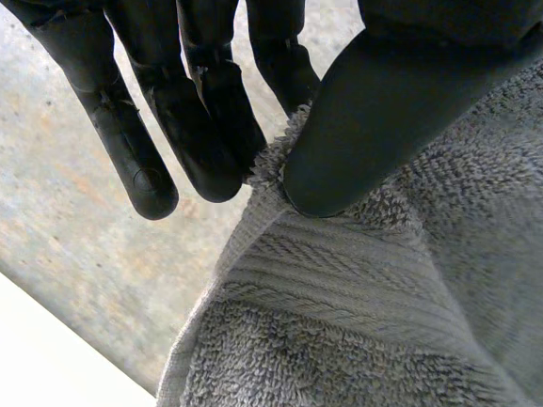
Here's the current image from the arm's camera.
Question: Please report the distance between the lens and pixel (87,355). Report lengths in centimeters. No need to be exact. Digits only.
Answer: 69

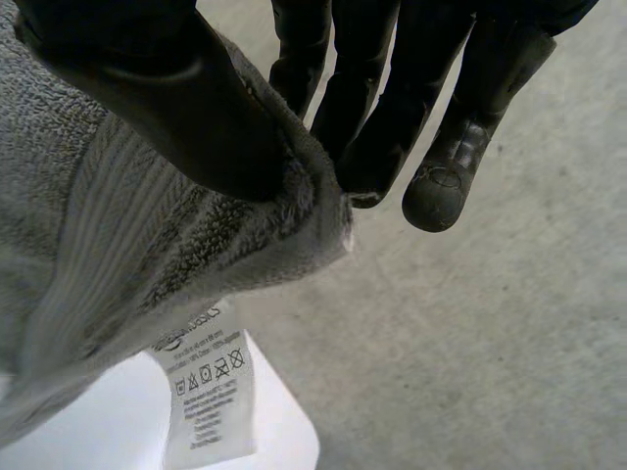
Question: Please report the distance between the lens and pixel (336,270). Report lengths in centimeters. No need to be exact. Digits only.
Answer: 75

